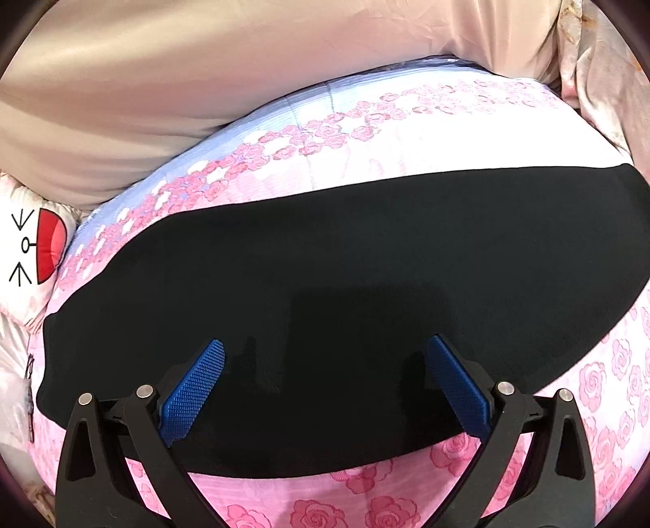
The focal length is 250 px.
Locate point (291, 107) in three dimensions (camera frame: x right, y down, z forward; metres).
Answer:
(-0.051, -0.252, 0.342)

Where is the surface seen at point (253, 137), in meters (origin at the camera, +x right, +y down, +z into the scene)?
(-0.105, -0.190, 0.330)

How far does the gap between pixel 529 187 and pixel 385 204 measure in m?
0.132

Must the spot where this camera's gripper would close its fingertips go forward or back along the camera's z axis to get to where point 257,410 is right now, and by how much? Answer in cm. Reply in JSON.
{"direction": "back", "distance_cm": 1.9}

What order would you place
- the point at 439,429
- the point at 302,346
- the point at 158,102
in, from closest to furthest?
the point at 439,429
the point at 302,346
the point at 158,102

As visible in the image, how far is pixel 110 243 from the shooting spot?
12.09 inches

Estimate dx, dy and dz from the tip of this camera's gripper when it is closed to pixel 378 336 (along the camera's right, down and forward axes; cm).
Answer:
(2.8, 0.2, -1.0)

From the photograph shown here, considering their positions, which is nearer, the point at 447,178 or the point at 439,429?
the point at 439,429

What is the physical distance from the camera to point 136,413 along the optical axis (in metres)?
0.049

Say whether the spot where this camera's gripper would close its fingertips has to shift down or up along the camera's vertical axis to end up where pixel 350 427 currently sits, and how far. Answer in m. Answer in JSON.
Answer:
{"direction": "down", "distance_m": 0.043}

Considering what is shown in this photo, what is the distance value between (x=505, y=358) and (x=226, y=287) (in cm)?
16.8

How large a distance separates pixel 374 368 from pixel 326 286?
5.2 centimetres

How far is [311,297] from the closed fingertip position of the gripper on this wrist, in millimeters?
19

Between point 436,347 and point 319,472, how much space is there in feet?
0.273

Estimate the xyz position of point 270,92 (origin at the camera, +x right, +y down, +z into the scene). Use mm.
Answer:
(-84, -272, 322)

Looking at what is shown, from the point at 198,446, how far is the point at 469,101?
18.42 inches

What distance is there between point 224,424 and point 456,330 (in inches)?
5.25

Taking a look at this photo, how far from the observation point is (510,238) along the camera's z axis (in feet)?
0.422

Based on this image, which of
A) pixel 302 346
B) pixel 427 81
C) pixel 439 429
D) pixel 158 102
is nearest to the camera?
pixel 439 429

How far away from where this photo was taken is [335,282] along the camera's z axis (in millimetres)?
139

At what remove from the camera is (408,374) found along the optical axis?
0.107 metres

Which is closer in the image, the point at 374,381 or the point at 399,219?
the point at 374,381

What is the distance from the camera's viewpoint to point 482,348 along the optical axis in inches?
4.03

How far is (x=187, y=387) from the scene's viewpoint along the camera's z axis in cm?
7.4

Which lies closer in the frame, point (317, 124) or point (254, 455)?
point (254, 455)

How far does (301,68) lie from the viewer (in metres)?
0.283

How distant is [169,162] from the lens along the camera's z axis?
388mm
